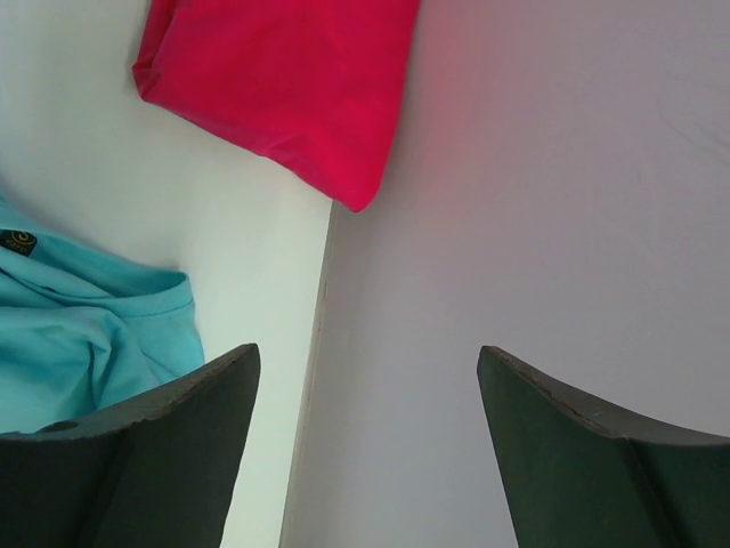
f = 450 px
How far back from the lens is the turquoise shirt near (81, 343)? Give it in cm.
Roughly 25.3 centimetres.

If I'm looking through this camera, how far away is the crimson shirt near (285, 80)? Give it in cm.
Roughly 30.5 centimetres.

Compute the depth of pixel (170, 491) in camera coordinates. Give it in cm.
Roughly 8.1 centimetres.

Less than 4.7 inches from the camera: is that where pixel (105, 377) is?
No.

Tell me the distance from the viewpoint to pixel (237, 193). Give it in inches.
Roughly 13.3 inches.

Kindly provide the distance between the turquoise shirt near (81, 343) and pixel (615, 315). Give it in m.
Roughly 0.322 metres.

